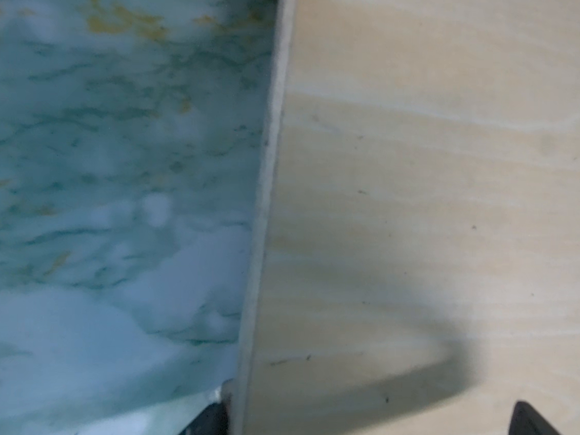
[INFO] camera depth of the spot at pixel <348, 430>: 10.3 cm.
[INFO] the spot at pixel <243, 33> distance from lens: 9.7 cm.
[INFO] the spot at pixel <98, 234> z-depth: 10.5 cm.
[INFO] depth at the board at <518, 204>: 9.4 cm.
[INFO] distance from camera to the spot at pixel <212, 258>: 10.8 cm.
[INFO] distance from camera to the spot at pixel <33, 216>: 10.3 cm.
